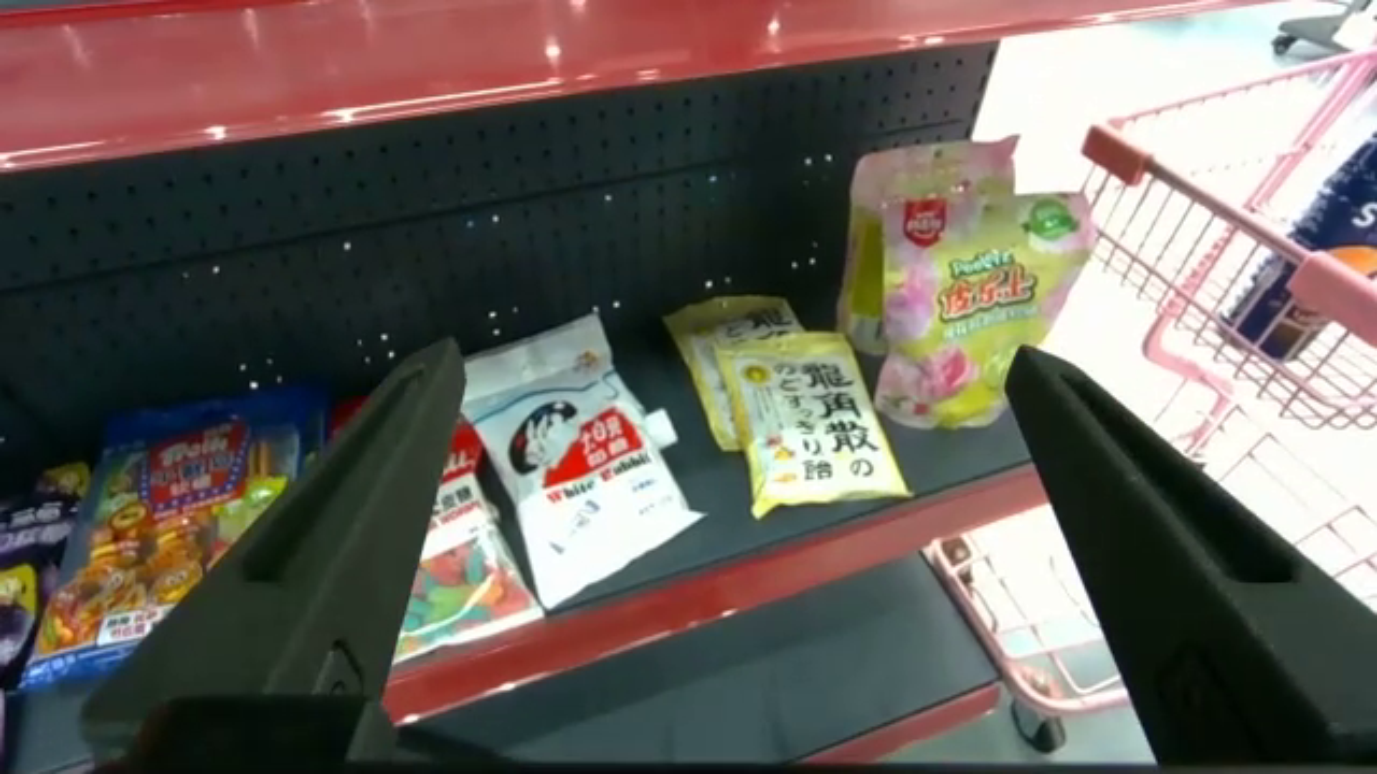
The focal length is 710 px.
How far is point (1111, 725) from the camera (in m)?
0.915
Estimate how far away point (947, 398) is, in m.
0.617
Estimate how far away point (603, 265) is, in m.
0.672
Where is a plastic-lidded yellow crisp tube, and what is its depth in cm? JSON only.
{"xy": [810, 431], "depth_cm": 60.6}
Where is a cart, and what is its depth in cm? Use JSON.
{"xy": [1201, 248], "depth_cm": 54.3}
